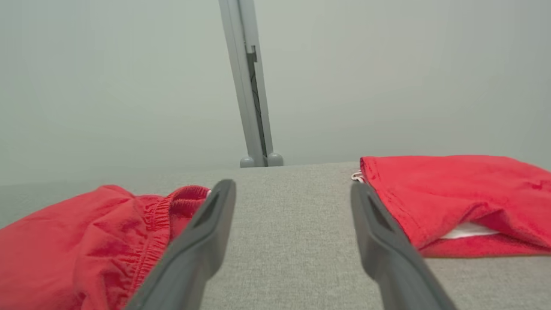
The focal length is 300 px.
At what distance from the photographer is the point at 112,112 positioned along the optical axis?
2.442 feet

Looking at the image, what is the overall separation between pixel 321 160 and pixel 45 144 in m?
0.740

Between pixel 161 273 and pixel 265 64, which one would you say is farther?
pixel 265 64

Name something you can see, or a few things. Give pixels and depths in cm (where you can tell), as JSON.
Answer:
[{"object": "crumpled garment", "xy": [63, 266], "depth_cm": 20.5}, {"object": "folded garment", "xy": [483, 200]}, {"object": "post", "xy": [238, 50], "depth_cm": 64.8}]

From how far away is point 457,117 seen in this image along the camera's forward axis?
0.650 meters

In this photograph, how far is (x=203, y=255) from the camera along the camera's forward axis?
0.080 metres

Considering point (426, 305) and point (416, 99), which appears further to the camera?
point (416, 99)

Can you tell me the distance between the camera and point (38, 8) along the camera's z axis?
0.656m

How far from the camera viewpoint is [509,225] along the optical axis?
0.753 feet

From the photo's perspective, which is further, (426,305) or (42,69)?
(42,69)

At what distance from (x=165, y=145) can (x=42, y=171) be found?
1.318ft

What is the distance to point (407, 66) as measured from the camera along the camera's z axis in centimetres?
61.9

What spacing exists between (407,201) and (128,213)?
0.806 ft

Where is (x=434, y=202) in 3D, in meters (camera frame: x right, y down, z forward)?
(0.145, 0.043, 0.255)

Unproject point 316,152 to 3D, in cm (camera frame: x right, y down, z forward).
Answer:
(10.4, -0.7, 73.9)

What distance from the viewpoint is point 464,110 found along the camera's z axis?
64.0 cm

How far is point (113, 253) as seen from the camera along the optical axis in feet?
0.696

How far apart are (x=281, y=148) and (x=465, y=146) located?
0.450 meters
